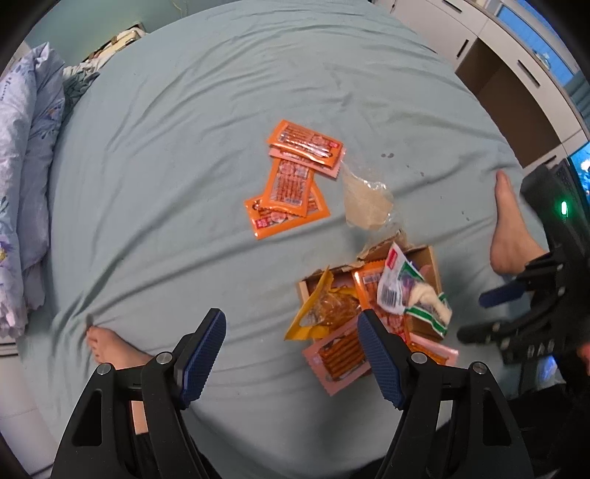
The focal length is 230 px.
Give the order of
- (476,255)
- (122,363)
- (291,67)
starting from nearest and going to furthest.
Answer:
1. (122,363)
2. (476,255)
3. (291,67)

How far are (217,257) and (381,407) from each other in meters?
0.336

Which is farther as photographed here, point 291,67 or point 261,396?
point 291,67

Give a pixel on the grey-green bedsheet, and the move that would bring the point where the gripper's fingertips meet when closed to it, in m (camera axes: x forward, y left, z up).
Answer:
(184, 148), offset (0.199, 0.186, 0.211)

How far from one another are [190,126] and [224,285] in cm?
29.0

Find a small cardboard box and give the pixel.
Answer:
(431,262)

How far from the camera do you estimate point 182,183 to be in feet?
1.048

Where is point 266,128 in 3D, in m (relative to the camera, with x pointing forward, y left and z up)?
(0.336, 0.044, 0.204)

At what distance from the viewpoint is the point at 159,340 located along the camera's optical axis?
0.283 metres

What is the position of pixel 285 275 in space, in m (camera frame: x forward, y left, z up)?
(0.301, 0.010, -0.032)

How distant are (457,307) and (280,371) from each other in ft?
0.975

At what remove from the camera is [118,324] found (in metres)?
0.284

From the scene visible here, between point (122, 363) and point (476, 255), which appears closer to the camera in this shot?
point (122, 363)

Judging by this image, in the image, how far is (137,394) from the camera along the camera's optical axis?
0.053 m

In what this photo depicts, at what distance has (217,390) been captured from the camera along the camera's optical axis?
274 mm

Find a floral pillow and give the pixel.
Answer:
(21, 148)

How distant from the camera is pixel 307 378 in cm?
28.0

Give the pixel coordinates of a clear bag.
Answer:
[367, 205]

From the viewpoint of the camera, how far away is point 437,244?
12.18 inches

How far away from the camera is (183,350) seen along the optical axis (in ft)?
0.236

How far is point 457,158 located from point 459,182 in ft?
0.185
